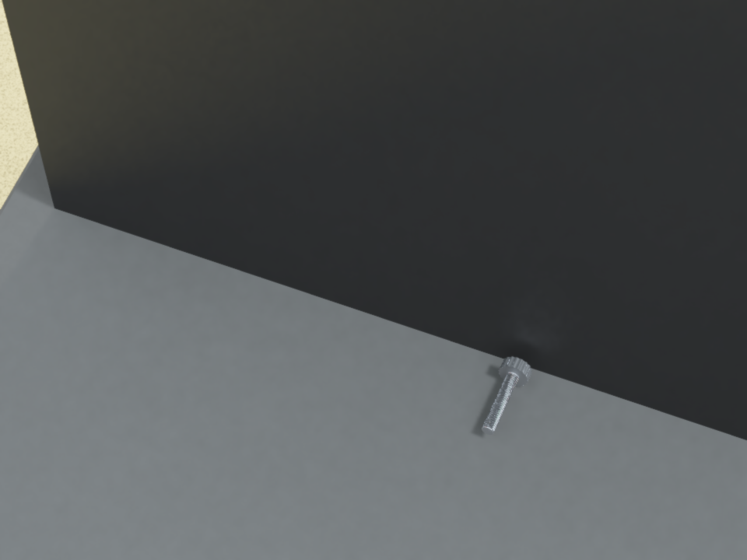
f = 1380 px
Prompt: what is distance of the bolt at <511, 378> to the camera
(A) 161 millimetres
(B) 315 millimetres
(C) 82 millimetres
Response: (B) 315 millimetres

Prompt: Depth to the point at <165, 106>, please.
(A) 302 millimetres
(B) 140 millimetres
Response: (A) 302 millimetres

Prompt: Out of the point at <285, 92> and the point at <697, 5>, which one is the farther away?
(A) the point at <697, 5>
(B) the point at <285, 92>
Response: (B) the point at <285, 92>

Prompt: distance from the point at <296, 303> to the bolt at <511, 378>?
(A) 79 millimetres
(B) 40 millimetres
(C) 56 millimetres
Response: (C) 56 millimetres

